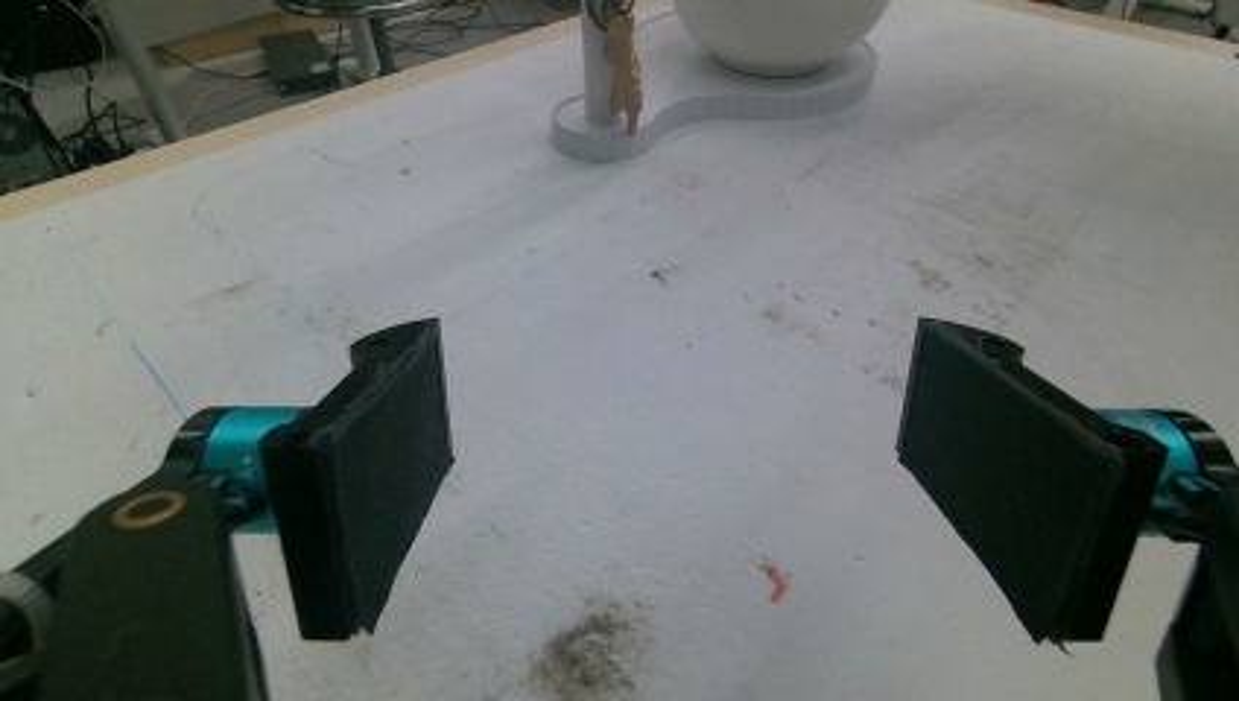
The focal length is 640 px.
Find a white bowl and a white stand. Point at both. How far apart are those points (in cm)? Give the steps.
White bowl: pixel (772, 36), depth ≈ 35.4 cm
White stand: pixel (699, 92), depth ≈ 37.2 cm
Offset across the image ≈ 4.5 cm
Depth offset = 37.2 − 35.4 = 1.8 cm
Total distance = √(offset across the image² + depth offset²) = √(4.5² + 1.8²) = 4.8 cm
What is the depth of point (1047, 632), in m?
0.074
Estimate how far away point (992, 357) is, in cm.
8.8
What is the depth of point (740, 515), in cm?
18.8
